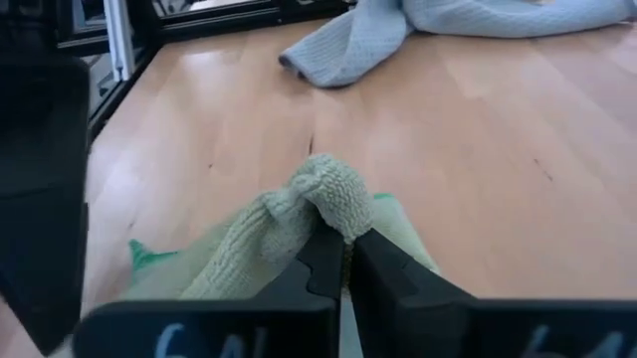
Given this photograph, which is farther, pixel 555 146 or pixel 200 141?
pixel 200 141

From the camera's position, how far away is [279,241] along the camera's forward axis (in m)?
0.11

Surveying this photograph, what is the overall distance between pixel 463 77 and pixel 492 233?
187mm

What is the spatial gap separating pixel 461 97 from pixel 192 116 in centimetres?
27.1

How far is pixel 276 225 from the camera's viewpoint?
112 mm

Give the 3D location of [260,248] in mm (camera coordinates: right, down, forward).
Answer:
(-21, 25, 116)

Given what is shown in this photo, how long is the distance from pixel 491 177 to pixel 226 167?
0.21 meters

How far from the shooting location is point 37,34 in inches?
4.46

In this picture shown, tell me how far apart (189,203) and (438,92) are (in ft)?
0.81

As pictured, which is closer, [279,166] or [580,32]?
[279,166]

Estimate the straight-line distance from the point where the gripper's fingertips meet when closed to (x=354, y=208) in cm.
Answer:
1.7

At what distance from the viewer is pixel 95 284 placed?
0.21 metres

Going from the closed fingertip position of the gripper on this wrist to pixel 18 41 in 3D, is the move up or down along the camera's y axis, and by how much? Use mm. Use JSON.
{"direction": "up", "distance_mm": 65}

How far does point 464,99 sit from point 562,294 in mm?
186

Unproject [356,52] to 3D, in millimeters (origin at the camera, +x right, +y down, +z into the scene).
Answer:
(40, -132, 334)

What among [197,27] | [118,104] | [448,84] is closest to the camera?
[448,84]

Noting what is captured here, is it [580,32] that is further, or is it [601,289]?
[580,32]

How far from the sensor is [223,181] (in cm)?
26.5

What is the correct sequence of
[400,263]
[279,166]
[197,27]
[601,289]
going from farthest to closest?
[197,27] > [279,166] > [601,289] > [400,263]

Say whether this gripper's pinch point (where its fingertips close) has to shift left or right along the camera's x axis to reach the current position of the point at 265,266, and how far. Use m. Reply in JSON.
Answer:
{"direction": "left", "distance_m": 0.030}

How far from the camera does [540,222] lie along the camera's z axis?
20.0 centimetres

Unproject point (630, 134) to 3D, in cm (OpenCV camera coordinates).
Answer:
(23.4, -3.3, 23.9)

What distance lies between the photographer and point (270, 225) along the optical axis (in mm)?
113

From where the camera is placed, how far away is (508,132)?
10.19 inches

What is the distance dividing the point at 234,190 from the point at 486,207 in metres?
0.18

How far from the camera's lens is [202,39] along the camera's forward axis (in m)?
0.49

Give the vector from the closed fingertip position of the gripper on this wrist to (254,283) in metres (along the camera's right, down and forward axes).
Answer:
(-0.034, 0.020, 0.008)
